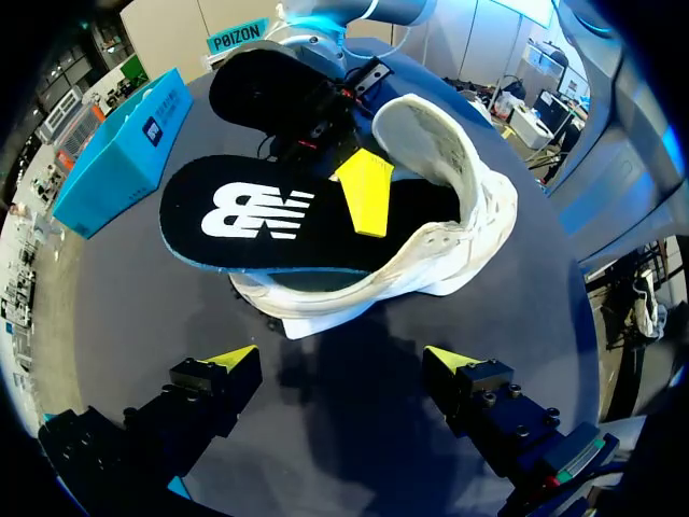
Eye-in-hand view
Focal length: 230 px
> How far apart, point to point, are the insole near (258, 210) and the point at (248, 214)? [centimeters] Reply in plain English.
Straight-line distance, the insole near (258, 210) to the point at (248, 214): 0.5 centimeters.
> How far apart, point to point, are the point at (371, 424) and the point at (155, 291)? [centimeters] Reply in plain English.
Straight-line distance, the point at (371, 424) to the point at (155, 291): 30.1 centimeters.
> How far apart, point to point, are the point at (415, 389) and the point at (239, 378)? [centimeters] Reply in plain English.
Straight-line distance, the point at (415, 389) to the point at (239, 378): 16.6 centimeters.
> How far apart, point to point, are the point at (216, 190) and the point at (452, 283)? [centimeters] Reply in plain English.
Straight-line distance, the point at (216, 190) to the point at (452, 283): 19.9 centimeters.
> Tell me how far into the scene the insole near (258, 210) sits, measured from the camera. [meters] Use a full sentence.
Looking through the camera, the insole near (258, 210) is about 0.087 meters away.
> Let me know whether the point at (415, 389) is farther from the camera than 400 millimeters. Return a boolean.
false
